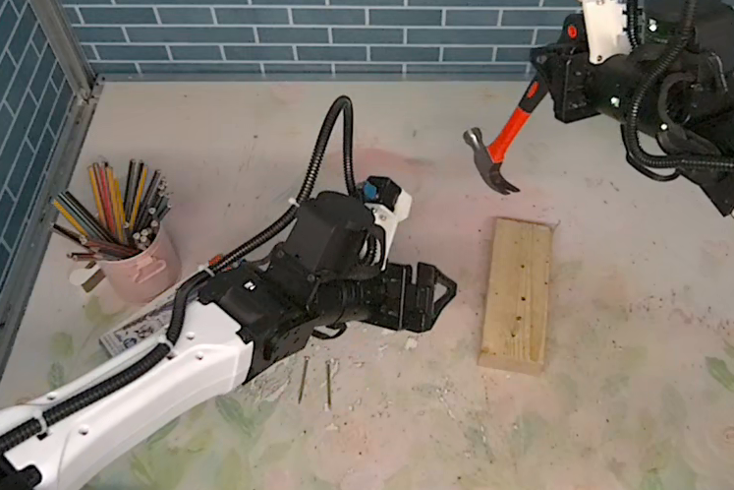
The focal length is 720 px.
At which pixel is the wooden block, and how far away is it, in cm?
(514, 336), 89.8 cm
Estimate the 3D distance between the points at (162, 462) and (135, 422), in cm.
41.6
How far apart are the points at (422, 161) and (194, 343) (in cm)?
62.6
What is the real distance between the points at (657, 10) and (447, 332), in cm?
54.3
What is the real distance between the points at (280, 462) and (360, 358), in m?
0.154
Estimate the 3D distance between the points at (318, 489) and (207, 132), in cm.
57.3
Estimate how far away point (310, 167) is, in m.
0.625
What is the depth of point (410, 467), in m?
0.837
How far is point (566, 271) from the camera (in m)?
1.003
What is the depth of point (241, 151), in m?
1.130
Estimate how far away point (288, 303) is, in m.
0.597
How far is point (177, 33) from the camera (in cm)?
120.5
